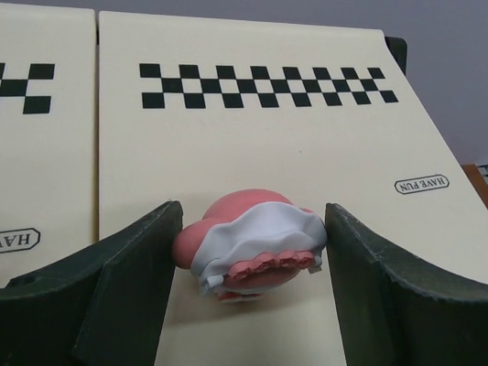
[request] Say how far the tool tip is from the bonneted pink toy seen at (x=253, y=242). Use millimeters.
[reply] 38 millimeters
